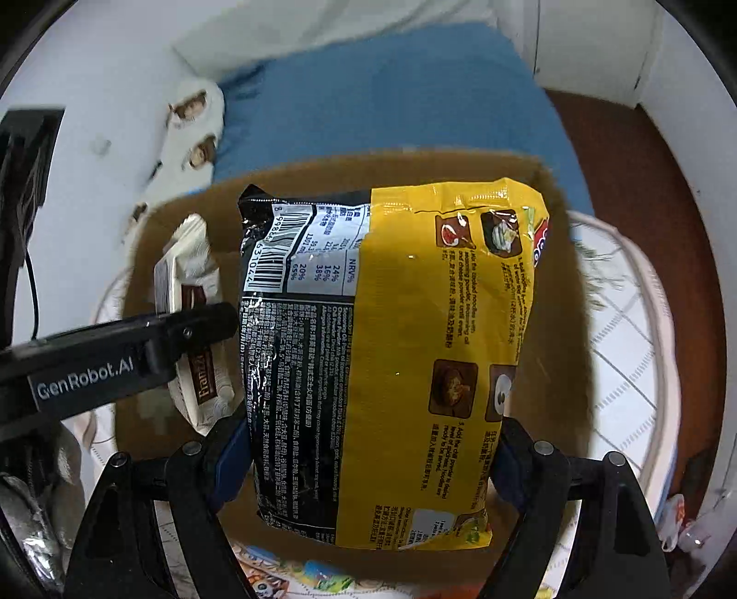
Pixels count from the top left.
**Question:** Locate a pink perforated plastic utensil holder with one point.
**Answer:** I don't see the pink perforated plastic utensil holder anywhere in the frame.

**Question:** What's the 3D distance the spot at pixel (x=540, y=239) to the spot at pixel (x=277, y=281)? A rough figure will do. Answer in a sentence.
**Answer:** The distance from the spot at pixel (x=540, y=239) to the spot at pixel (x=277, y=281) is 91 mm.

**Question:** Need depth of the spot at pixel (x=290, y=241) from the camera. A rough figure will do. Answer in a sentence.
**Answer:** In this image, the depth of the spot at pixel (x=290, y=241) is roughly 92 mm.

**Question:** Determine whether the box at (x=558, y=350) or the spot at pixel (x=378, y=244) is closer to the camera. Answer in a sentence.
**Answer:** The nearer to the camera, of the box at (x=558, y=350) and the spot at pixel (x=378, y=244), is the spot at pixel (x=378, y=244).

